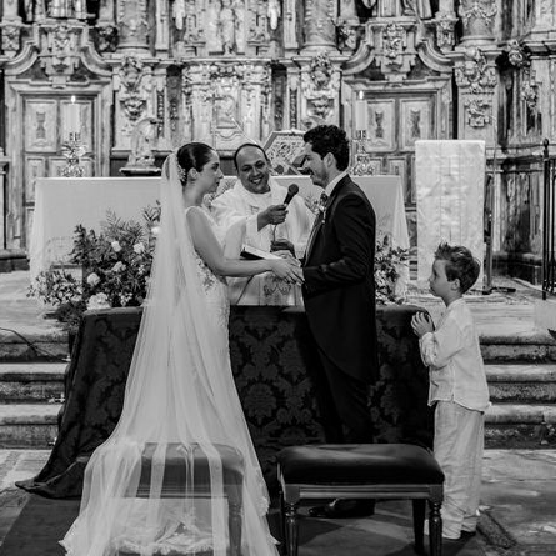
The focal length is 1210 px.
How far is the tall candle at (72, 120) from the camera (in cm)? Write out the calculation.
Endpoints: (73, 95), (73, 140)
Actual span ≈ 41.5 cm
Span in the image = 140 − 95 = 45 px
Distance = focal length × actual span ÷ span in the image = 1210 × 41.5 ÷ 45 = 1115.9 cm
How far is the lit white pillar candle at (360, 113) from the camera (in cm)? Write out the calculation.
Endpoints: (360, 90), (360, 131)
Actual span ≈ 39.1 cm
Span in the image = 131 − 90 = 41 px
Distance = focal length × actual span ÷ span in the image = 1210 × 39.1 ÷ 41 = 1153.9 cm
